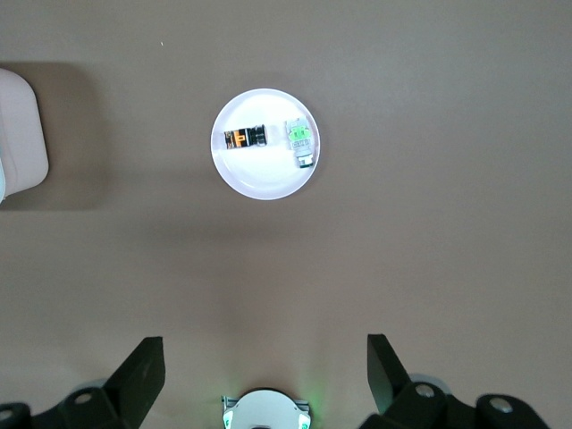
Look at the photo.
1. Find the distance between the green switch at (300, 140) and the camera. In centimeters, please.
56.4 cm or so.
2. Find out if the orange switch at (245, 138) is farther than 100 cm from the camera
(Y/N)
N
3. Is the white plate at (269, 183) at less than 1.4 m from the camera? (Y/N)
Y
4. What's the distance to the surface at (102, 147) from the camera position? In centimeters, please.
Roughly 61.0 cm.
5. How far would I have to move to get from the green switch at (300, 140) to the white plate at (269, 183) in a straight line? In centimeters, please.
I get 9.7 cm.
